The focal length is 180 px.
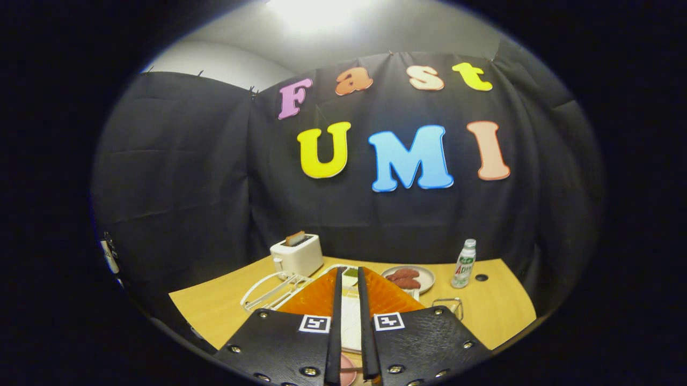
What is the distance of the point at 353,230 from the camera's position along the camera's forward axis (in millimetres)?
852

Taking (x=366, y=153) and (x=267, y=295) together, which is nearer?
(x=267, y=295)

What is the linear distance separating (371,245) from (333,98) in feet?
3.135

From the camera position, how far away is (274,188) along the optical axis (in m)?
0.993

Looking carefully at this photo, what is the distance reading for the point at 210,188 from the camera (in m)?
0.812

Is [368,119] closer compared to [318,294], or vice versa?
[318,294]

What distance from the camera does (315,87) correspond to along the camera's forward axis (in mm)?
906

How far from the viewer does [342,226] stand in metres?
0.873

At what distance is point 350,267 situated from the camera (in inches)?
27.38

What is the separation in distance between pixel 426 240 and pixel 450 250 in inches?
5.06

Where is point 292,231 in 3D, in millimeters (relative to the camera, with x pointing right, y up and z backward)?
(-335, -216, -987)

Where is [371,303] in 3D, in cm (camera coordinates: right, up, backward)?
(1.3, -7.0, -8.6)

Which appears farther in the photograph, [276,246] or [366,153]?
[366,153]

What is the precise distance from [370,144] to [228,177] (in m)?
0.888

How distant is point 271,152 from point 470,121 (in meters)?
1.150

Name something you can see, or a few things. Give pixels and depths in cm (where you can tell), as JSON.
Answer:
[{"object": "white toaster", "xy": [297, 255], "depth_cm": 59.7}, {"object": "white plate", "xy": [350, 321], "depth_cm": 35.8}, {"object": "small wire basket", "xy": [451, 304]}, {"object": "white wire dish rack", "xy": [268, 292]}, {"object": "wooden table", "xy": [499, 310]}, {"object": "small bottle", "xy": [464, 263], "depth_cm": 42.3}]

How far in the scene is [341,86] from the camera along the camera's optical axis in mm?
841

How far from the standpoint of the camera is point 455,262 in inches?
26.02
